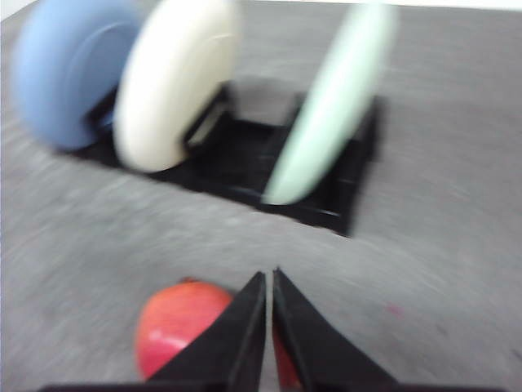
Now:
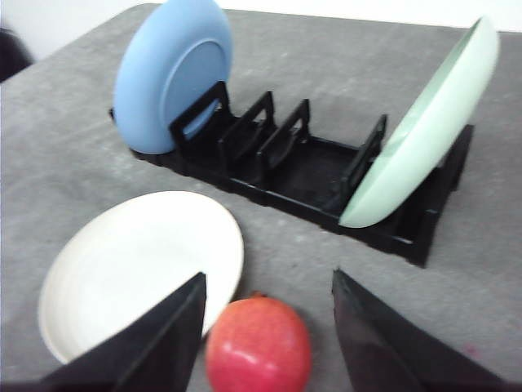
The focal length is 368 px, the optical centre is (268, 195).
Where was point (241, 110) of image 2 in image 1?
hidden
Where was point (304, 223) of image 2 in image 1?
[236, 206]
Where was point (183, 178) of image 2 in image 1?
[108, 172]
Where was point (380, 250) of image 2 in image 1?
[309, 224]
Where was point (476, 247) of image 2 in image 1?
[395, 212]
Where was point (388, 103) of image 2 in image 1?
[312, 82]
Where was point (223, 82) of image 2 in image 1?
hidden
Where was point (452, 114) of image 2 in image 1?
[351, 86]
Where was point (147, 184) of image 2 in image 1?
[69, 181]
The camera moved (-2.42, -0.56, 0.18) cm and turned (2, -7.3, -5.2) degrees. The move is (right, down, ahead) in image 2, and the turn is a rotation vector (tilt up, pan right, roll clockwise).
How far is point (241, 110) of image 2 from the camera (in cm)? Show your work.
In image 1: hidden, so can't triangulate
Depth ~ 55.9 cm
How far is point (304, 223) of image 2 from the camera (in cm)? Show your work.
In image 1: (236, 206)
Lens distortion: small
With the camera's turn undone = (236, 206) rotated by (-2, 7.3, 5.2) degrees = (281, 218)
Parallax in x = 281 - 304 = -23 px
Pixels from centre = 281 - 268 = 13 px
Depth = (focal length * move right - pixels from centre * move ahead) / parallax = (368 * (-2.42) - 13 * 0.18) / (-23) = (-890.56 - 2.34) / (-23) = -892.9 / (-23) = 38.8 cm
